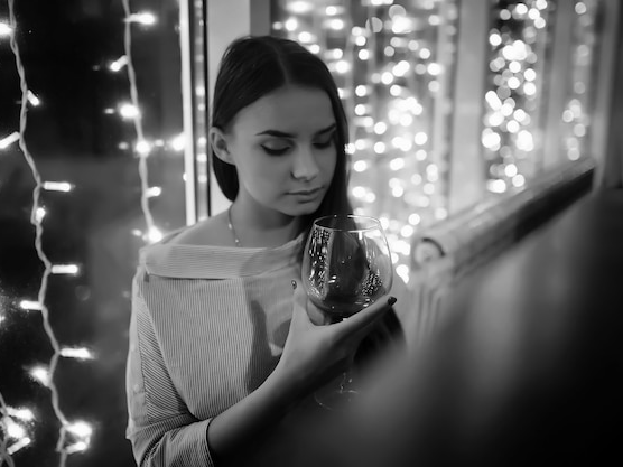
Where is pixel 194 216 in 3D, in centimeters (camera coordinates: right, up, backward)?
(-29, 4, -132)

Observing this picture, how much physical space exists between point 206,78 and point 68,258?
1.63ft

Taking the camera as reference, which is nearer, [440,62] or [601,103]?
[440,62]

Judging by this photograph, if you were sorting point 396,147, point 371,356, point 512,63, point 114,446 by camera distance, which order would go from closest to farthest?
1. point 371,356
2. point 114,446
3. point 396,147
4. point 512,63

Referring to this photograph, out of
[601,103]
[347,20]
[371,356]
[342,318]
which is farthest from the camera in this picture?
[601,103]

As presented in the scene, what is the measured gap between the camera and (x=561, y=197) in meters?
2.51

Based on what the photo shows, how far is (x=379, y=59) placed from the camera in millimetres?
2422

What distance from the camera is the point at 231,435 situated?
2.50 ft

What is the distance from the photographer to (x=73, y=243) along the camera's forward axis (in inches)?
43.6

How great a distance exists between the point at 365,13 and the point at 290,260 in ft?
5.49

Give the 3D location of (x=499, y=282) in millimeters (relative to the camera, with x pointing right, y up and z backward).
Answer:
(370, -97, -1059)

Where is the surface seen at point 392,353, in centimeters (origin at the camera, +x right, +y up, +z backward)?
(14, -21, -95)

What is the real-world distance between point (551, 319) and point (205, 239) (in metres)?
0.57

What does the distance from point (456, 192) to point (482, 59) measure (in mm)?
757

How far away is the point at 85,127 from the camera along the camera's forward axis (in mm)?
1079

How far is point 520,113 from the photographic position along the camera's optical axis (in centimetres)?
380

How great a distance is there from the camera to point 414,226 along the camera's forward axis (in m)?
2.97

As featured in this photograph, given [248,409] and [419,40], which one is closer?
[248,409]

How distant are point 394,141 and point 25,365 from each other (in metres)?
2.04

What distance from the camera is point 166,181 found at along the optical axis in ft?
4.20

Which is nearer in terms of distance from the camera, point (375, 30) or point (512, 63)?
point (375, 30)

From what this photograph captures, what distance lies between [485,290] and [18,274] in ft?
2.81

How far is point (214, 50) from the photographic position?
1211mm
